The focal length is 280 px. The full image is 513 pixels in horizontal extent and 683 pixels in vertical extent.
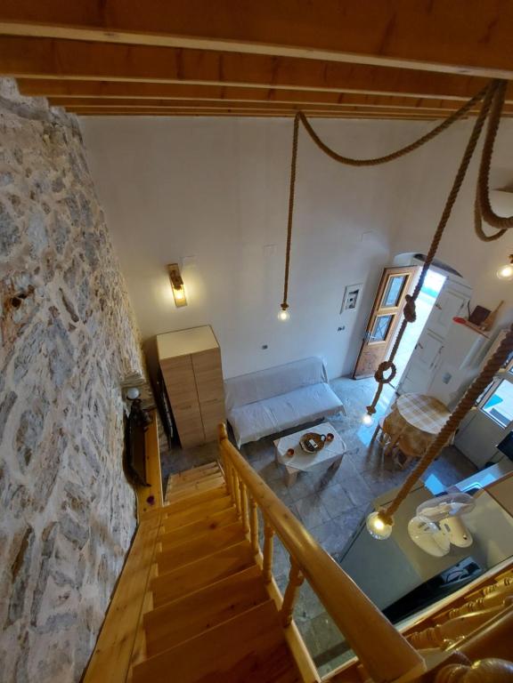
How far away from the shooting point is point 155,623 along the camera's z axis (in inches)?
53.6

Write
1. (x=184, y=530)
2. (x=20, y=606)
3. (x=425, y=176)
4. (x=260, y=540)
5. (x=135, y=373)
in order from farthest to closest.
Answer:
1. (x=425, y=176)
2. (x=260, y=540)
3. (x=135, y=373)
4. (x=184, y=530)
5. (x=20, y=606)

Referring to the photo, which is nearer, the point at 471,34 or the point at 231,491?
the point at 471,34

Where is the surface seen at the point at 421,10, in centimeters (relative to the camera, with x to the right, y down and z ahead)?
(46, -93, 80)

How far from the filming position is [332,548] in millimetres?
3332

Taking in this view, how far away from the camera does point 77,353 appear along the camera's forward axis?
1435mm

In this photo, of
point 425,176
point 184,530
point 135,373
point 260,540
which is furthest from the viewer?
point 425,176

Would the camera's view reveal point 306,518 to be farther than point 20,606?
Yes

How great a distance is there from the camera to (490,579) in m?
1.66

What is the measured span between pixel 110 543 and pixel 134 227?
9.23 ft

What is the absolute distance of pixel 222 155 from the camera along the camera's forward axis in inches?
117

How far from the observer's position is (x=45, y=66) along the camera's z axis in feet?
3.77

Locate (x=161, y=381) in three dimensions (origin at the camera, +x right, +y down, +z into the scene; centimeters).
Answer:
(-134, 56, 402)

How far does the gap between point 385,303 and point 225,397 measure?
3.14 meters

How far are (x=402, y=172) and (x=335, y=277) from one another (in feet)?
5.16

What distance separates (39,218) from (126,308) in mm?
1931

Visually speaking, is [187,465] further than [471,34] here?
Yes

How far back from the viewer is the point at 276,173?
3248 millimetres

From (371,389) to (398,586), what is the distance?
3.52m

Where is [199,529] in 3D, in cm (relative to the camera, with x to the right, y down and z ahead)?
(-41, 136, 204)

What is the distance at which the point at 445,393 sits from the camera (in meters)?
4.15

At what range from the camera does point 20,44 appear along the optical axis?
111 cm

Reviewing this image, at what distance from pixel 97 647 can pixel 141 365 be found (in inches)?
97.9
